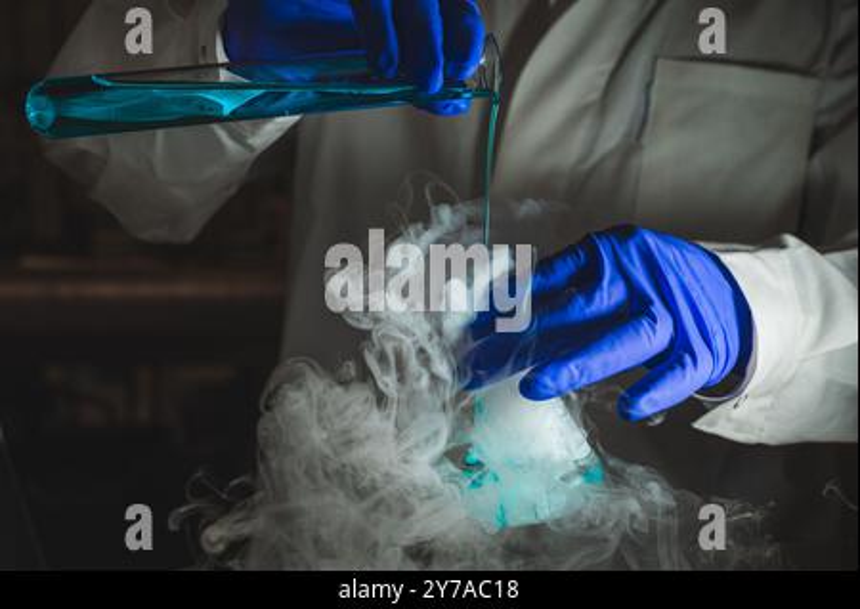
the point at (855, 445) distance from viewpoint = 93 cm
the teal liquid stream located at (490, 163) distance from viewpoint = 88 cm
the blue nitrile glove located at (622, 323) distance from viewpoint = 79 cm
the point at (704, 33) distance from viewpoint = 91 cm
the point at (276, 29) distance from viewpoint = 80 cm
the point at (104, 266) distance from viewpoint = 95 cm
